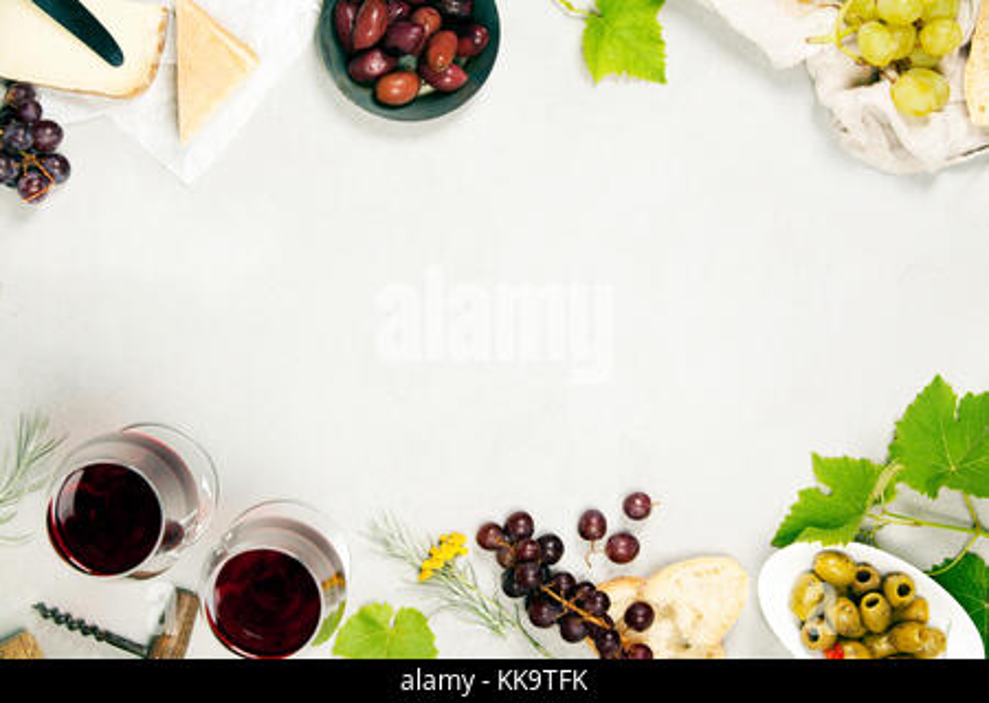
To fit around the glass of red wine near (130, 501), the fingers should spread 8 cm.
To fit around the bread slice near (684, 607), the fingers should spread 6 cm.
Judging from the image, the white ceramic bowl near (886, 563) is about 13 cm long.
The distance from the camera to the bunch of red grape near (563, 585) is 84 cm.
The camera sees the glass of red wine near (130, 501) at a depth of 73 cm.
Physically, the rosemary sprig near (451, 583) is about 14 cm in length.
